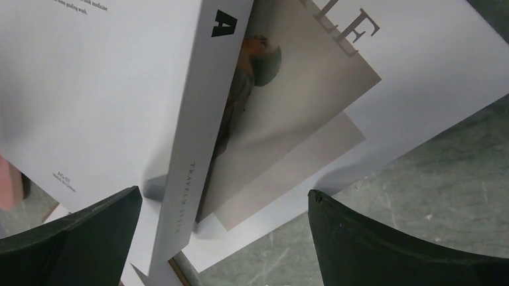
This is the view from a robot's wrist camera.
To bring the tool in line with the plain white book at (435, 52), nudge it right.
Looking down the gripper's axis, the fingertips are behind the plain white book at (435, 52) by 1.8 centimetres.
